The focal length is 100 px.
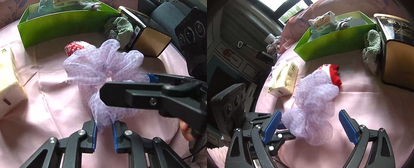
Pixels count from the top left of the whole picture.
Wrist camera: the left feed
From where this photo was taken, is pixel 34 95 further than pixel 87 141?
Yes

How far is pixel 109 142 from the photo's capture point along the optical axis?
11.4 cm

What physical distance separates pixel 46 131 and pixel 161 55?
15.11 inches

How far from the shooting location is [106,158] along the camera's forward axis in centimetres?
10.1

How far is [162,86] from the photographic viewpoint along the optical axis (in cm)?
5.3

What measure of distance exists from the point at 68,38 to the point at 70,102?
165 mm

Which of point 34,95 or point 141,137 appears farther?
point 34,95

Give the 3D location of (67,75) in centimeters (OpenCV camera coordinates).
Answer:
(-6.1, -1.4, 15.3)

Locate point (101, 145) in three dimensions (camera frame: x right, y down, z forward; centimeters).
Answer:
(-0.3, 8.2, 11.0)

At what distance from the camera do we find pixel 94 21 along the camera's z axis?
0.214 m

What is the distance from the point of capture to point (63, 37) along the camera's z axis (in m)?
0.207

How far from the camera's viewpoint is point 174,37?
540mm

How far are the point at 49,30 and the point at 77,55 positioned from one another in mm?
144

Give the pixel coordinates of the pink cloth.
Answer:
(26,128)

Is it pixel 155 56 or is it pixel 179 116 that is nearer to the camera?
pixel 179 116

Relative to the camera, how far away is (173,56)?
14.46 inches

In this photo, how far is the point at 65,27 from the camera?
0.615 feet

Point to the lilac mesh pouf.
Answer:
(105, 72)

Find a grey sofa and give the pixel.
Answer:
[164,11]

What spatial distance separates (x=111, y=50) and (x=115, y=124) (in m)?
0.083
